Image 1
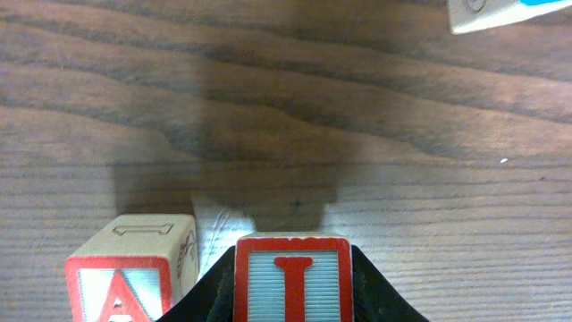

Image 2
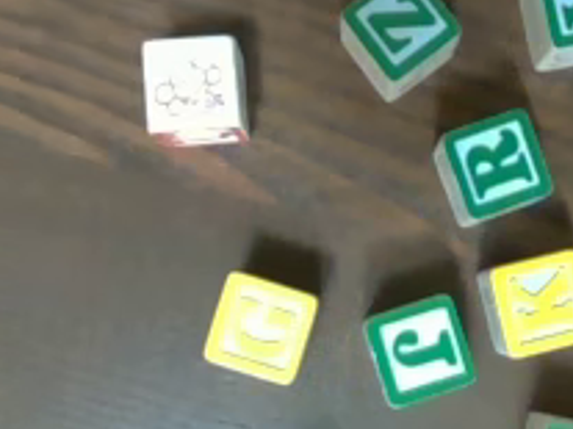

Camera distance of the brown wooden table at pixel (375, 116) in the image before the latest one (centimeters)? 10.7cm
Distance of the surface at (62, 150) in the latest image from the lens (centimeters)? 33.1cm
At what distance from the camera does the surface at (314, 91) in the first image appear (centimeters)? 10.3cm
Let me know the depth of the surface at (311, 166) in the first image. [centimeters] 10.9cm
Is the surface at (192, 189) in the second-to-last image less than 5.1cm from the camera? no
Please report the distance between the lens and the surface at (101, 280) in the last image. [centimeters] 32.5cm
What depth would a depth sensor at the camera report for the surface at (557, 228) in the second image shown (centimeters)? 31.5cm
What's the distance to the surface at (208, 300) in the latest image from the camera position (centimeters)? 32.1cm
